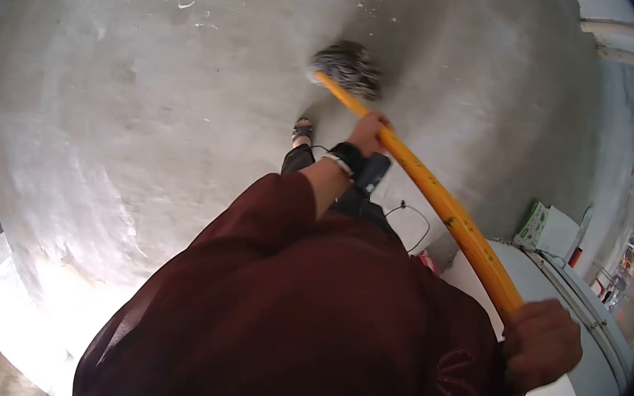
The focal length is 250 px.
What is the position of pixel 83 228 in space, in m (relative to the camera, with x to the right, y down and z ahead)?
(-1.881, 0.269, 1.346)

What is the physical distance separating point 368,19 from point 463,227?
46.29 inches

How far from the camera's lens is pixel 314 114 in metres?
1.21

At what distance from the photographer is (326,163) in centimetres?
37.5

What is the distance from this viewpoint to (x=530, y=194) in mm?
1397

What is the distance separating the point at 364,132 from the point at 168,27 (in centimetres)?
125.2

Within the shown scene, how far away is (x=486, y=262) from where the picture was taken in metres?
0.20

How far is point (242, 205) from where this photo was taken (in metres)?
0.32

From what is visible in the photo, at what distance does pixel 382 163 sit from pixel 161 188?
4.392ft

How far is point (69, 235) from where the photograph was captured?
1379 millimetres

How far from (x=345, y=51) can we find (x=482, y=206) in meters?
1.31

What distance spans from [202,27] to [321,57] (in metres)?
0.63

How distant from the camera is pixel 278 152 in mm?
1217

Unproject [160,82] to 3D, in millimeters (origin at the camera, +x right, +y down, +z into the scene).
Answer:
(-814, -611, 1017)

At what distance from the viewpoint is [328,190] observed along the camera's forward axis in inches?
14.36

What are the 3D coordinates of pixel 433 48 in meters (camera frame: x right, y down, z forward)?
(0.637, -0.784, 1.047)

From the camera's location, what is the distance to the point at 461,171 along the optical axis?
1.27 metres

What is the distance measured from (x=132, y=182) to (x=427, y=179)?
1563mm
